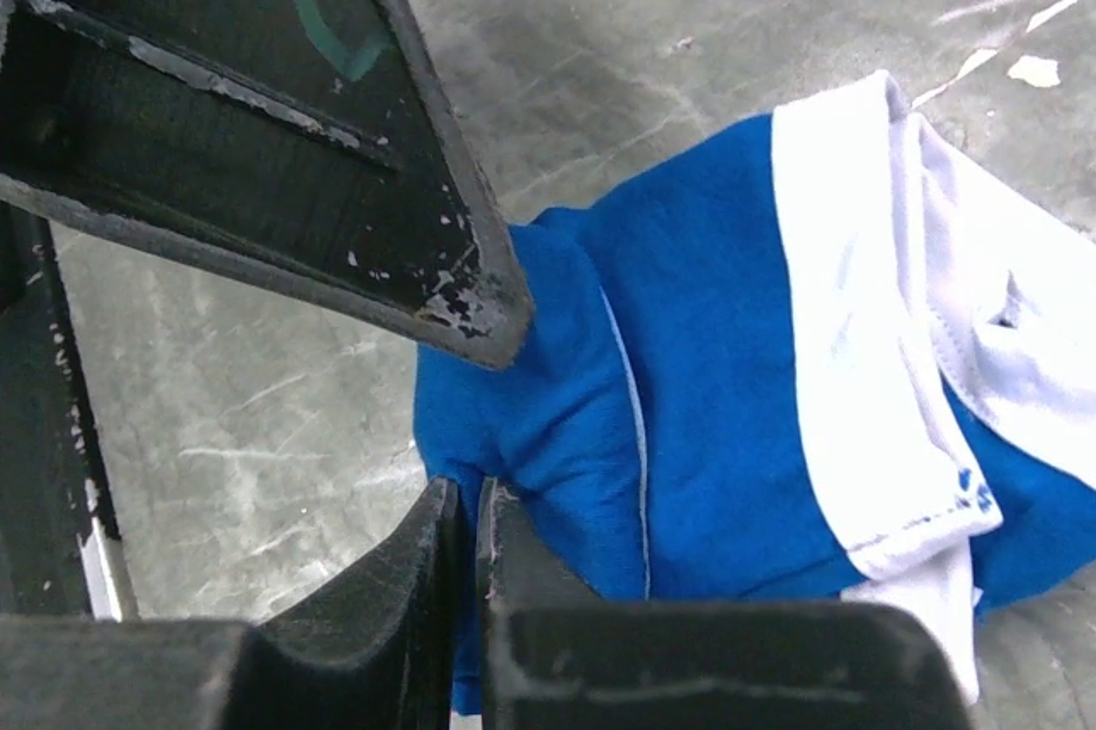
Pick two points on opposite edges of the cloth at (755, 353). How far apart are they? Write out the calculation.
Physical span ≈ 10.3 cm
Opposite edges: (578, 210), (1047, 589)
Span in the image = √((1047 − 578)² + (589 − 210)²) = 603 px
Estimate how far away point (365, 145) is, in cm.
10.8
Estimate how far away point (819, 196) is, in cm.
12.4
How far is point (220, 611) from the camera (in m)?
0.200
